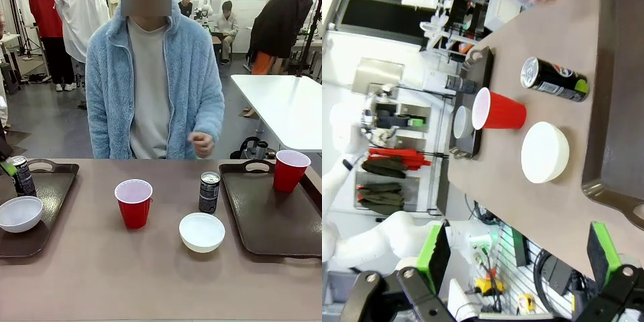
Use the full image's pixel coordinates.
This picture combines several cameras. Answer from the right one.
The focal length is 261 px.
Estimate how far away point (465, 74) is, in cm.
104.2
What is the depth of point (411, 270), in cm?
9.4
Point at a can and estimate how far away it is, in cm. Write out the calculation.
Position in the image: (554, 78)
Edges: (551, 94), (559, 66)
Size in the image = √((559 - 551)² + (94 - 66)²) = 29 px
Physical size ≈ 4.8 cm
Distance = focal length · physical size / size in the image = 261 · 4.8 / 29 = 43.2 cm
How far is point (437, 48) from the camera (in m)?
3.350
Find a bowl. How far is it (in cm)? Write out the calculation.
Position in the image: (545, 152)
Edges: (545, 122), (545, 182)
Size in the image = 182 - 122 = 60 px
Physical size ≈ 10.8 cm
Distance = focal length · physical size / size in the image = 261 · 10.8 / 60 = 47.0 cm
